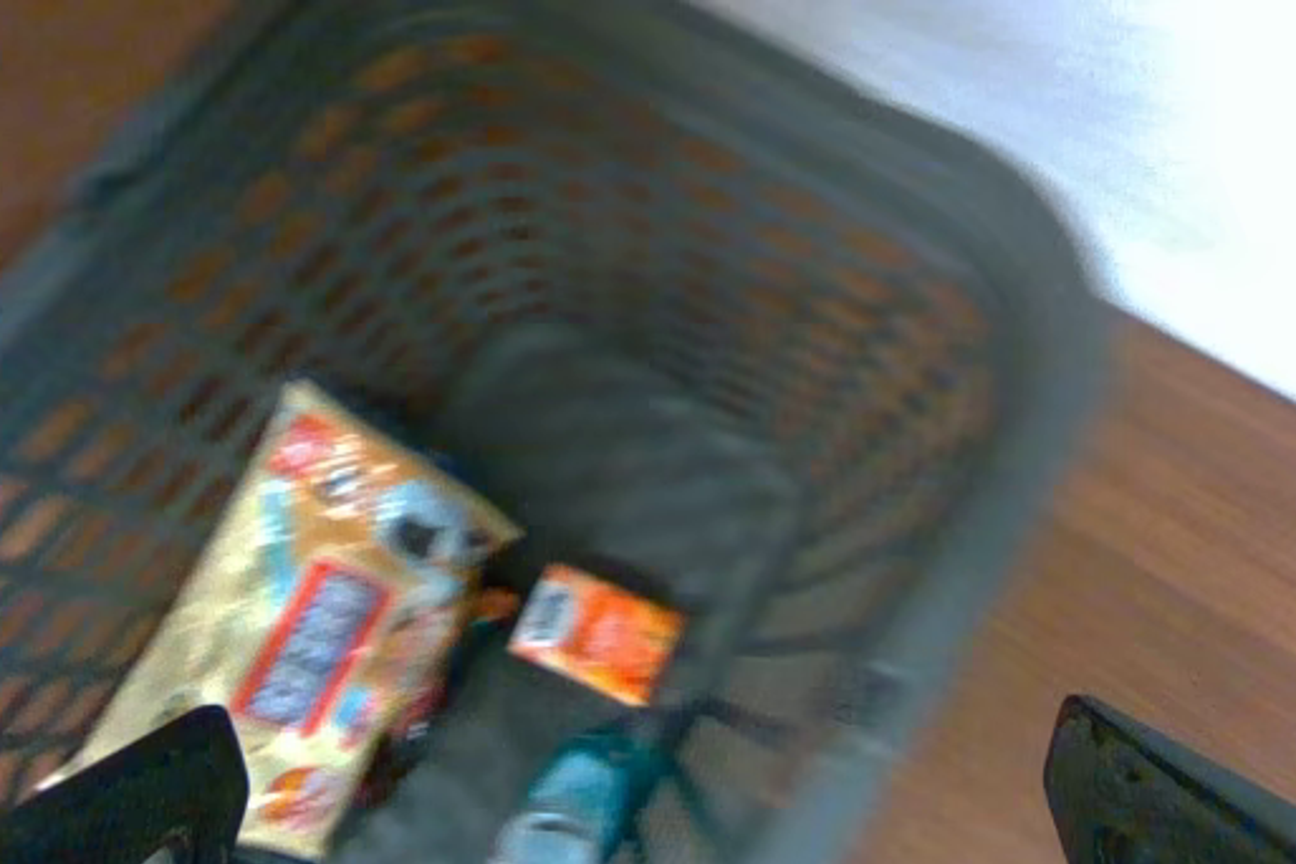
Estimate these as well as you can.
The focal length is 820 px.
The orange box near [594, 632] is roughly 0.049 m across.
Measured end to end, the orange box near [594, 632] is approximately 0.078 m.
